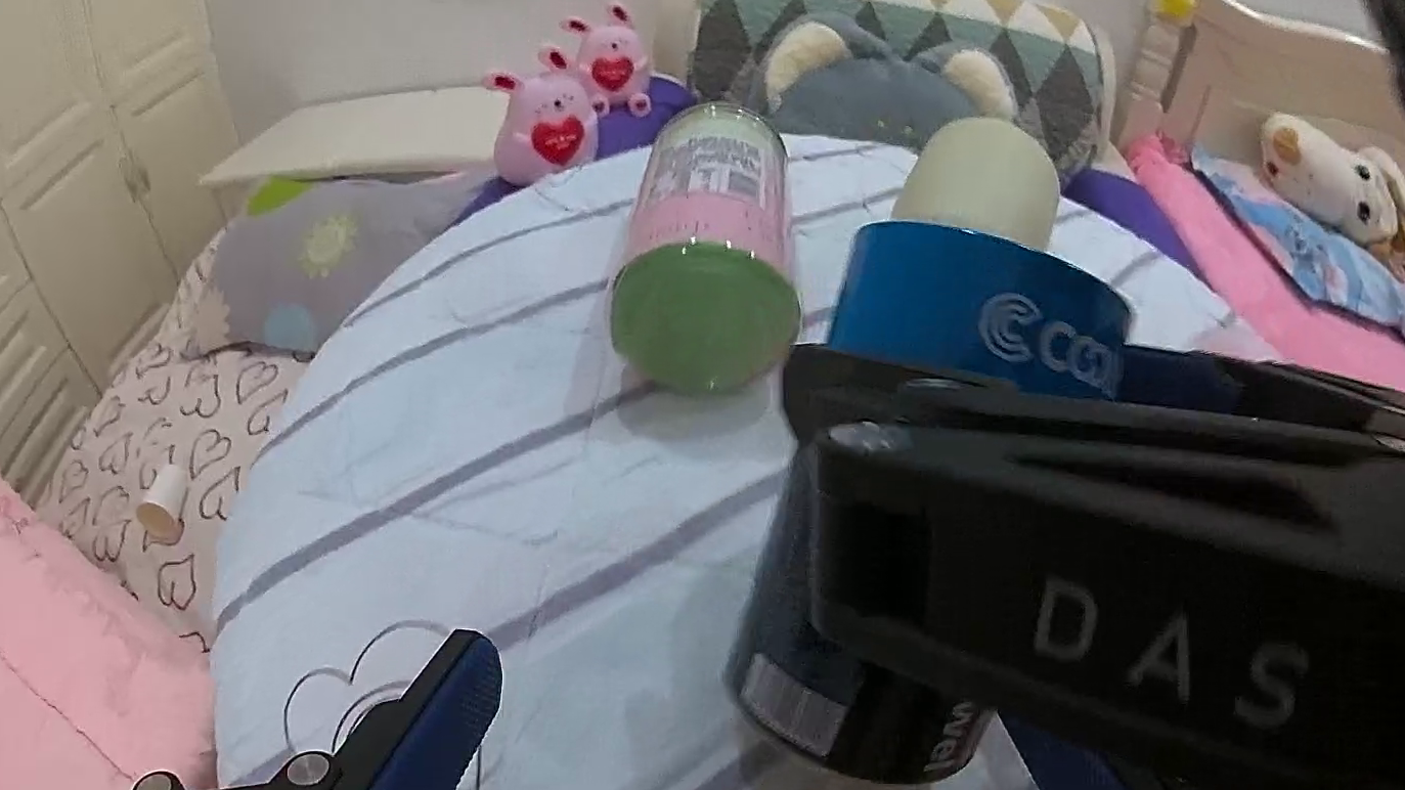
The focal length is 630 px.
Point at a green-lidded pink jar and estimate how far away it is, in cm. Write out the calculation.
Position in the image: (702, 309)
Edge pixels: (626, 248), (791, 248)
Apparent size = 791 − 626 = 165 px
Physical size ≈ 5.3 cm
Depth = focal length × physical size ÷ apparent size = 630 × 5.3 ÷ 165 = 20.2 cm
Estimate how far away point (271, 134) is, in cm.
100.0
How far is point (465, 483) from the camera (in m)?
0.189
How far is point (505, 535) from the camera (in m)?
0.178
